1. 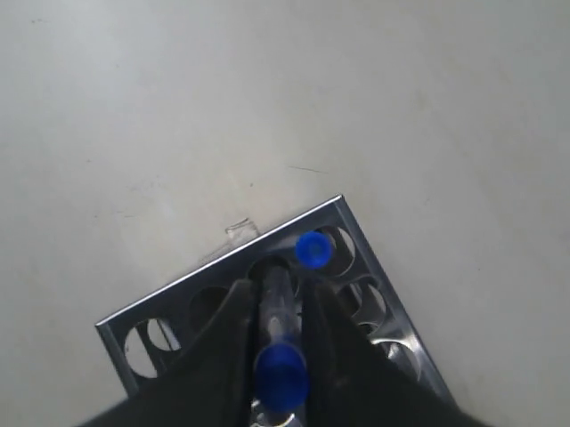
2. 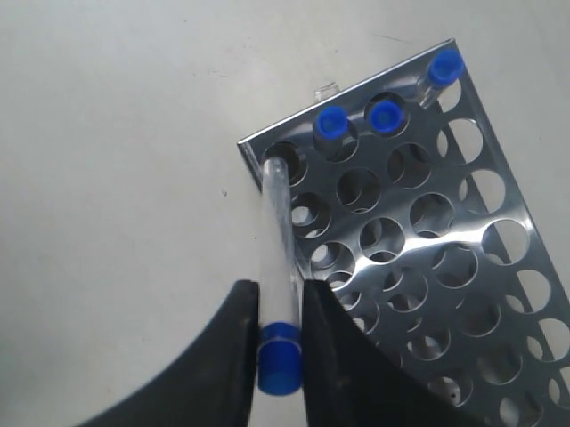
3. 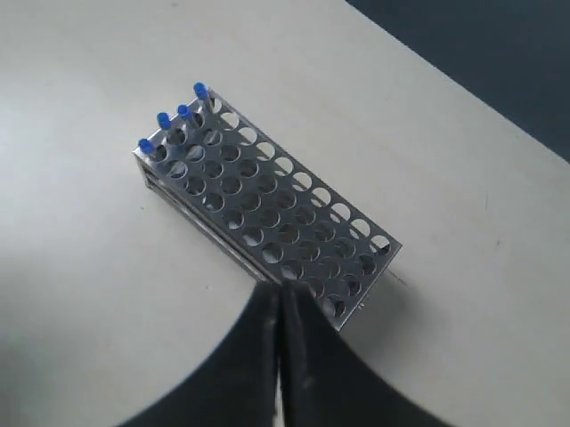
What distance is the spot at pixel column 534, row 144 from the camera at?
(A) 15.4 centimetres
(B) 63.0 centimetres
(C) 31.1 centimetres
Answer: (B) 63.0 centimetres
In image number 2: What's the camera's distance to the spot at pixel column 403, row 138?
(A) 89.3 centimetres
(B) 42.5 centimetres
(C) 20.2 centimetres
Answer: (C) 20.2 centimetres
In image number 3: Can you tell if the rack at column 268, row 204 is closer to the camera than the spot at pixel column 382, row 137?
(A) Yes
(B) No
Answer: (A) Yes
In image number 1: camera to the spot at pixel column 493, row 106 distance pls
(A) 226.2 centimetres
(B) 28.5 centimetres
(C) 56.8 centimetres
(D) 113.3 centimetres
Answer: (B) 28.5 centimetres
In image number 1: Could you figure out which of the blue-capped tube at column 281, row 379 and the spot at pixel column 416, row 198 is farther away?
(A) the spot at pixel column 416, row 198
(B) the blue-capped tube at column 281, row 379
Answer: (A) the spot at pixel column 416, row 198
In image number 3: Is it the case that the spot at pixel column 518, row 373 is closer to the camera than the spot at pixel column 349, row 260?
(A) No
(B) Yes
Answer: (A) No
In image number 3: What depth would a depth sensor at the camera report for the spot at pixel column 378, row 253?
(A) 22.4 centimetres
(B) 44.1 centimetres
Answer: (B) 44.1 centimetres
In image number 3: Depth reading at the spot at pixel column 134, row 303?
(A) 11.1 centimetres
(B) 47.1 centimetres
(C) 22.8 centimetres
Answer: (B) 47.1 centimetres
